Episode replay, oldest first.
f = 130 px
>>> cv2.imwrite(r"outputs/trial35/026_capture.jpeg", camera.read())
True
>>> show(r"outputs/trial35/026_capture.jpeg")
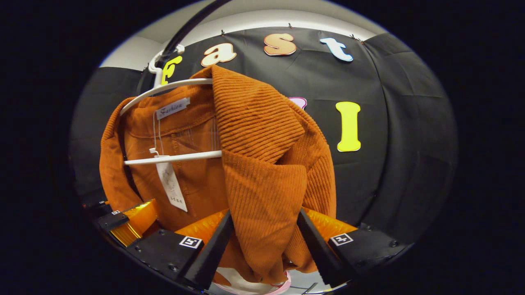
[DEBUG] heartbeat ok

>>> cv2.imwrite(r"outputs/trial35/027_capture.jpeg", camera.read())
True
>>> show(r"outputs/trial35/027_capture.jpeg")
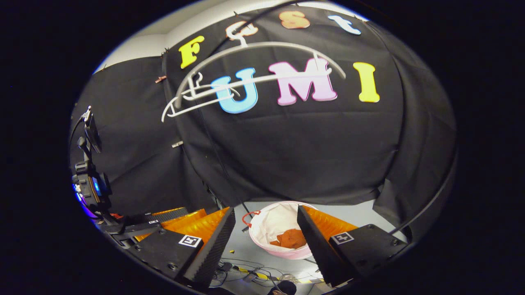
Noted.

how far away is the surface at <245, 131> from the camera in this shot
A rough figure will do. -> 88 centimeters
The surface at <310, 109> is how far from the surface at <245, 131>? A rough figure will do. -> 45 centimeters
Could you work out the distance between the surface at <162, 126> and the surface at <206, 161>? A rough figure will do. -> 53 centimeters
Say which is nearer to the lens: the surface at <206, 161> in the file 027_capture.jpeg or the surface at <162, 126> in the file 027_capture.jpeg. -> the surface at <162, 126> in the file 027_capture.jpeg
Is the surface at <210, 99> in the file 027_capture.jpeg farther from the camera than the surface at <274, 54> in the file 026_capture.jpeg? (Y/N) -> Y
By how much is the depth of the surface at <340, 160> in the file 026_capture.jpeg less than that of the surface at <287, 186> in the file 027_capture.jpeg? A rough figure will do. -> 46 centimeters
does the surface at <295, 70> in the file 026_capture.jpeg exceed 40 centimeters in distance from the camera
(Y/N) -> Y
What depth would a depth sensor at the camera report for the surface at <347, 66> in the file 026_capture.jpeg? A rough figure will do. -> 50 centimeters
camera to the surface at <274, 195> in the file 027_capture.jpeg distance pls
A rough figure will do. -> 125 centimeters
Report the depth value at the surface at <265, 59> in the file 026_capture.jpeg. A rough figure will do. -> 56 centimeters
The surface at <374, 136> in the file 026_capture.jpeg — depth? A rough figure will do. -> 55 centimeters
